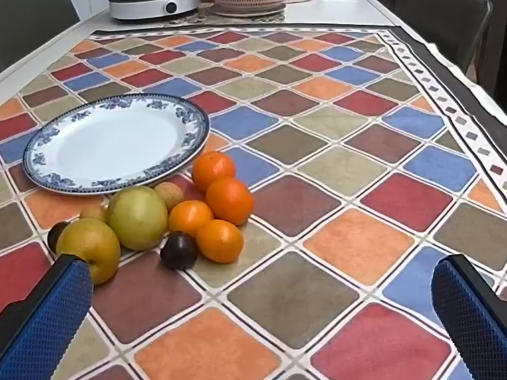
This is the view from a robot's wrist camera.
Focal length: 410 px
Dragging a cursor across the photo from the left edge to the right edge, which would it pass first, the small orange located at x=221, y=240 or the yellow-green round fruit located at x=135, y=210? the yellow-green round fruit
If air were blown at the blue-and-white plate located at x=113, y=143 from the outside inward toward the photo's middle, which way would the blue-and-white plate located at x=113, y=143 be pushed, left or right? right
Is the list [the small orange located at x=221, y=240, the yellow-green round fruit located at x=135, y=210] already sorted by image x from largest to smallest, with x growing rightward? yes
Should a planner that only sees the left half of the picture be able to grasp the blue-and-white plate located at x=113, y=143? yes
